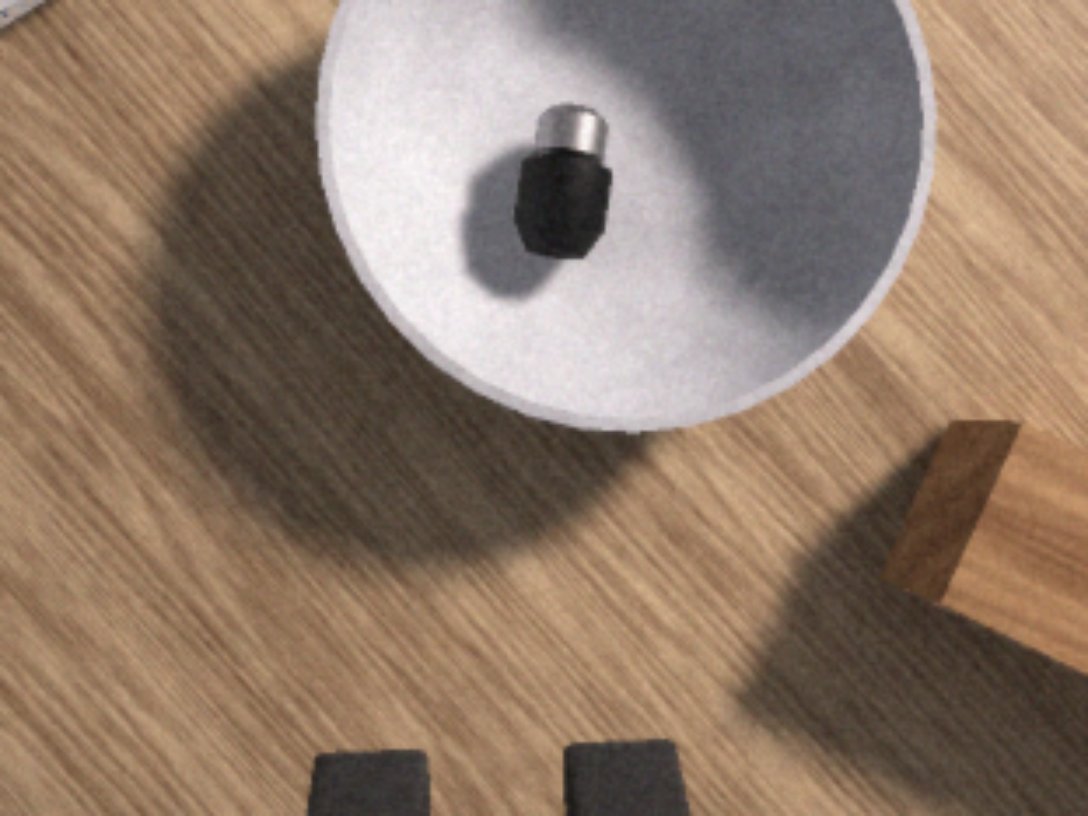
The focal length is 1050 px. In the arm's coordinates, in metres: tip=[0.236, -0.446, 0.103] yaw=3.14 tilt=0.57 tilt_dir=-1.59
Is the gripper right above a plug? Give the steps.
Plug: at (564, 183)
Going straight down, the gripper lands at: (484, 551)
Error right in the picture ≈ 0.022 m
Error up in the picture ≈ 0.089 m
Picture right, in the arm's axes = (cos(yaw), sin(yaw)) = (cos(3.14), sin(3.14)) = (-1.000, 0.002)
Picture up, in the arm's axes = (-sin(yaw), cos(yaw)) = (-0.002, -1.000)
Move = error right * picture right + error up * picture up = 0.022 * (-1.000, 0.002) + 0.089 * (-0.002, -1.000) = (-0.022, -0.089) m
Target = tip + move = (0.236, -0.446) + (-0.022, -0.089) = (0.214, -0.535) m
Distance to move = sqrt((-0.022)^2 + (-0.089)^2) = 0.092 m
Lined up (within 0.02 m)? 0.092 >= 0.02, so no
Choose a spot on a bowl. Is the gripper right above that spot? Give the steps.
Bowl: at (701, 96)
Going straight down, the gripper lands at: (484, 551)
Error right in the picture ≈ 0.060 m
Error up in the picture ≈ 0.115 m
Picture right, in the arm's axes = (cos(yaw), sin(yaw)) = (cos(3.14), sin(3.14)) = (-1.000, 0.002)
Picture up, in the arm's axes = (-sin(yaw), cos(yaw)) = (-0.002, -1.000)
Move = error right * picture right + error up * picture up = 0.060 * (-1.000, 0.002) + 0.115 * (-0.002, -1.000) = (-0.060, -0.115) m
Target = tip + move = (0.236, -0.446) + (-0.060, -0.115) = (0.176, -0.561) m
Distance to move = sqrt((-0.060)^2 + (-0.115)^2) = 0.130 m
Lined up (within 0.02 m)? 0.130 >= 0.02, so no
